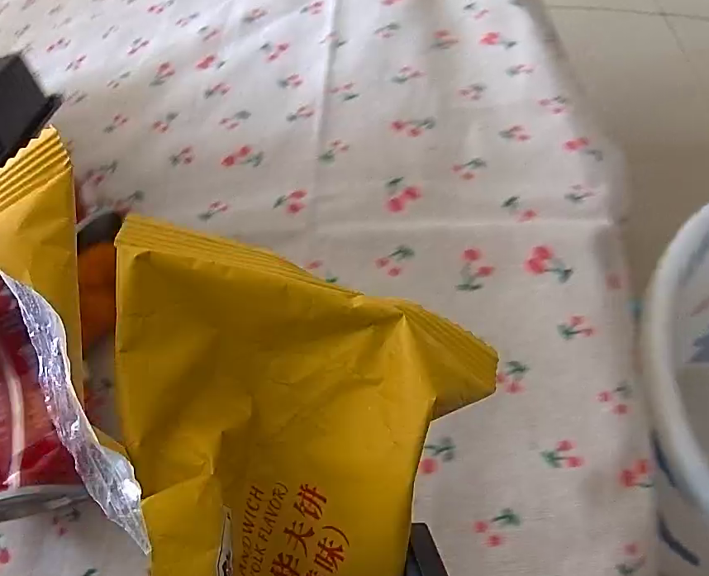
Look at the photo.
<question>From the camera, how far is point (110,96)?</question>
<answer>31.8 centimeters</answer>
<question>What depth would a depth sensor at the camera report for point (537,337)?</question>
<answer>21.0 centimeters</answer>
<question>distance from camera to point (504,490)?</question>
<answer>18.3 centimeters</answer>
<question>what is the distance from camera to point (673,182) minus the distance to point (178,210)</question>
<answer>37.7 centimeters</answer>
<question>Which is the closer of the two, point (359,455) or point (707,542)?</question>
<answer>Point (359,455)</answer>
